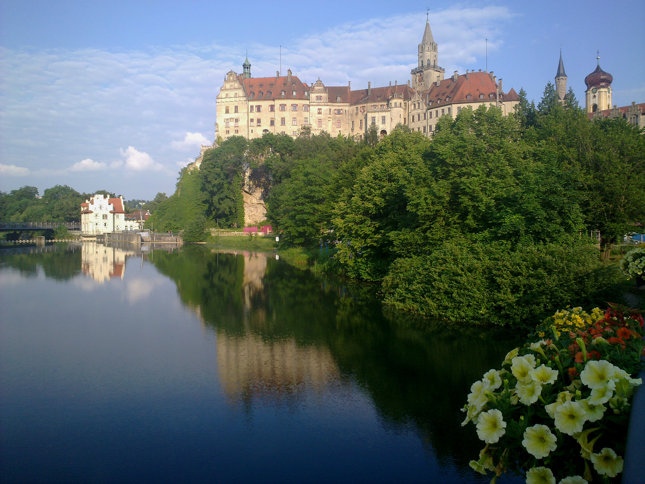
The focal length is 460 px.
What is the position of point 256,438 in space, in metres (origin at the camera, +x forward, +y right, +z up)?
(10.28, -1.49, -4.44)

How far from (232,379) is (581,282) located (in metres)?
13.0

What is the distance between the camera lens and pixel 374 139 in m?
54.8

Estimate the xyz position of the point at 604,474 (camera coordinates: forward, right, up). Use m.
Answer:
(3.38, 2.09, -1.72)

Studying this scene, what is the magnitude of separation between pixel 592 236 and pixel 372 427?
77.2ft

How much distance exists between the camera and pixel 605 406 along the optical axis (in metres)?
3.46

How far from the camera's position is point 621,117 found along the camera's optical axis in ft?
116

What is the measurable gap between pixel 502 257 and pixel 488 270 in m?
0.74

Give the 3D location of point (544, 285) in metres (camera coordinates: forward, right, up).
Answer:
(17.20, 8.38, -1.63)

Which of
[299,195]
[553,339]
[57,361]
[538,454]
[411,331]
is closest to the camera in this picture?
[538,454]

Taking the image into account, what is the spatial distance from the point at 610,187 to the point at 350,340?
63.0 ft

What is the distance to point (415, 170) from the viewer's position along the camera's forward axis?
26156mm

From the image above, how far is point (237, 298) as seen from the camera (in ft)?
90.3

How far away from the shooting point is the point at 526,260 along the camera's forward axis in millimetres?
18391

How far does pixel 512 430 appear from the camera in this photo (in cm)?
371

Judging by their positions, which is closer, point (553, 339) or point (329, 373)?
point (553, 339)

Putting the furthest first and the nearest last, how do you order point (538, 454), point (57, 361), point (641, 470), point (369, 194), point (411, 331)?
point (369, 194)
point (411, 331)
point (57, 361)
point (538, 454)
point (641, 470)

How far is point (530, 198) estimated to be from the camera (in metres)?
20.0

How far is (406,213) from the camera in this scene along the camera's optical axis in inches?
1094

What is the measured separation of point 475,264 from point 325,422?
11211mm

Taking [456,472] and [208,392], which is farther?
[208,392]

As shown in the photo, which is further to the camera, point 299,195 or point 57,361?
point 299,195

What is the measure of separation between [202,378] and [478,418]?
11.9 m
